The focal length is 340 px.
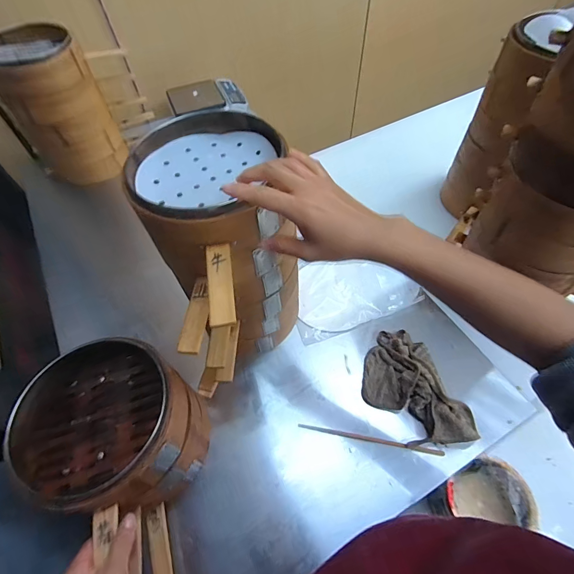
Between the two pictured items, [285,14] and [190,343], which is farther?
[285,14]

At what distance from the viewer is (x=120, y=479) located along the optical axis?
0.363m

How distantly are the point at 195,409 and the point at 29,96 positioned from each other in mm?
749

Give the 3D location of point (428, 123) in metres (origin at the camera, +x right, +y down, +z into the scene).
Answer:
(0.363, -0.418, 0.876)

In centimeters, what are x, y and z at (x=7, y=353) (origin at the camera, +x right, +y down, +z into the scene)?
(-55.3, 13.3, 67.8)

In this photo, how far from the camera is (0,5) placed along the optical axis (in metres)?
0.772

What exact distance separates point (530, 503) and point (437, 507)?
0.924 ft

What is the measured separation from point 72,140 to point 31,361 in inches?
20.04

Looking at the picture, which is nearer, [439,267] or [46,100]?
[439,267]

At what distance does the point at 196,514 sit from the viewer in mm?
517

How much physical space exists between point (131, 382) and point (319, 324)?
0.352m

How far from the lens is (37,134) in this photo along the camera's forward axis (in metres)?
0.815

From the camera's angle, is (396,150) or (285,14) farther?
(285,14)

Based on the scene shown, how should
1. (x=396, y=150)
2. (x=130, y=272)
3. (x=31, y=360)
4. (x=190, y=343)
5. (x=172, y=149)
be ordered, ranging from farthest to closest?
(x=396, y=150) → (x=130, y=272) → (x=31, y=360) → (x=172, y=149) → (x=190, y=343)

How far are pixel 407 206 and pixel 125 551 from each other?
39.82 inches

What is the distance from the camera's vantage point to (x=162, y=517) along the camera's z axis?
0.489 m

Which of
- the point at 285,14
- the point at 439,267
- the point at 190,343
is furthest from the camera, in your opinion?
the point at 285,14

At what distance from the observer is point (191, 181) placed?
0.424m

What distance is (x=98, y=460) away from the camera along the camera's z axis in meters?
0.404

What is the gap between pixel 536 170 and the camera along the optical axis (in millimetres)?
453

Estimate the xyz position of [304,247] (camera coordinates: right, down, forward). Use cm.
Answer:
(1.6, -3.7, 32.2)

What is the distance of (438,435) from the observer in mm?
547
